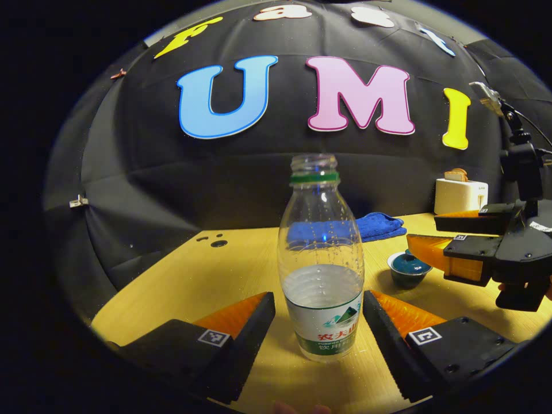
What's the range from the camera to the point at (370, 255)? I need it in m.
about 0.371 m
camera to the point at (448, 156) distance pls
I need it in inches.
about 17.2 in
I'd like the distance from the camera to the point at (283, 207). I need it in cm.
about 58.1 cm
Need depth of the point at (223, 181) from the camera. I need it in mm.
about 555 mm
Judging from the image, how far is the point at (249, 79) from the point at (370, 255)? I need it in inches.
about 25.0 in
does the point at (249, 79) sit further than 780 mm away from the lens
no
